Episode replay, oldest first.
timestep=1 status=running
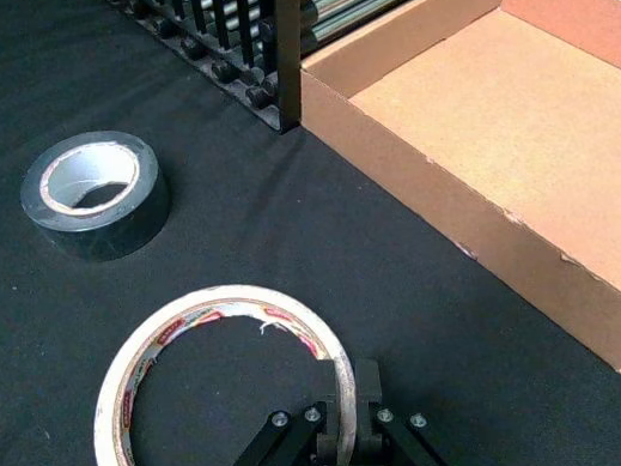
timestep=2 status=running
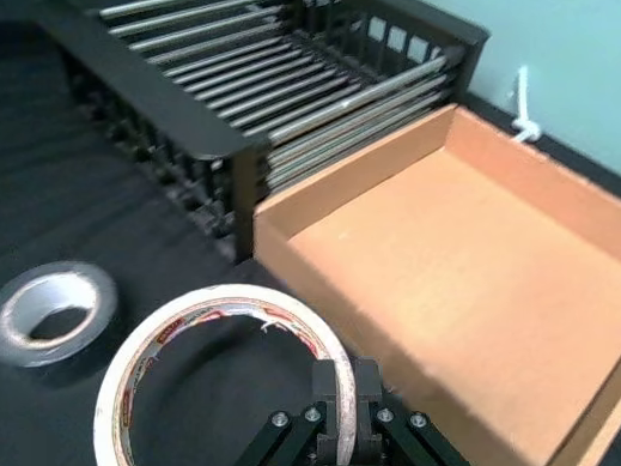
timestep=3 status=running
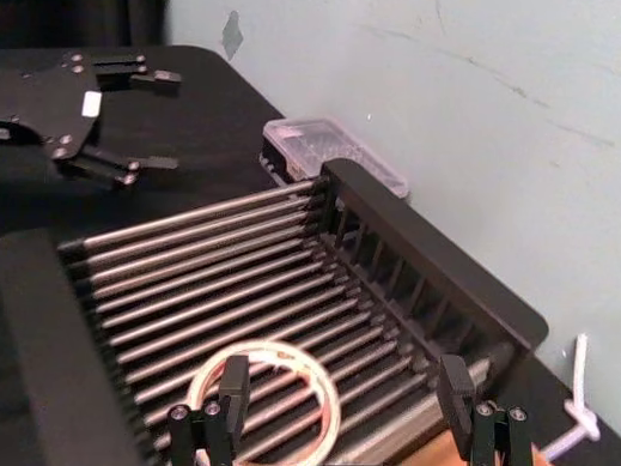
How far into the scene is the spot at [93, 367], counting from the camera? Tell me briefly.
Somewhere near 8.7 inches.
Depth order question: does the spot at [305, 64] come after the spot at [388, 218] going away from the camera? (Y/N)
Y
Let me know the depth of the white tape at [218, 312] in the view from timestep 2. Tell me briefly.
Depth: 7.6 inches.
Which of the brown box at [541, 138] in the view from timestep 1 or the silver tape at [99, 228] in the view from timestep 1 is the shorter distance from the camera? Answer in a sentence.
The closer one is the silver tape.
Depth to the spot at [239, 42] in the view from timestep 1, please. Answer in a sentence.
That's 11.0 inches.
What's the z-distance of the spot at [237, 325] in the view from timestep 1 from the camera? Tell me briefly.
Looks like 7.7 inches.
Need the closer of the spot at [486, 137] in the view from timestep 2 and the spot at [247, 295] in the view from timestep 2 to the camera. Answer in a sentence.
It looks like the spot at [247, 295] in the view from timestep 2 is nearer.
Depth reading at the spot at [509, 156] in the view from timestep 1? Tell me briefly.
Roughly 9.9 inches.
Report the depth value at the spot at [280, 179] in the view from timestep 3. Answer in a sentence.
It's 20.1 inches away.
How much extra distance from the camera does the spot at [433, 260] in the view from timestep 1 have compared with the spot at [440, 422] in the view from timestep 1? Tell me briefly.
Around 1.6 inches, I think.
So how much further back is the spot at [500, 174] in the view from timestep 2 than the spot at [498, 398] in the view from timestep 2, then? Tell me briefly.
4.7 inches behind.
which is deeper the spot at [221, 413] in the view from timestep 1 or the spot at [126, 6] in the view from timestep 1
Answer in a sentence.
The spot at [126, 6] in the view from timestep 1 sits farther back.
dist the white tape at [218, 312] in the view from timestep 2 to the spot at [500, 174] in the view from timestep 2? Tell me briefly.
Straight line: 10.3 inches.
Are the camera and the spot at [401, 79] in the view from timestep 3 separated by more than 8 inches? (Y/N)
Y
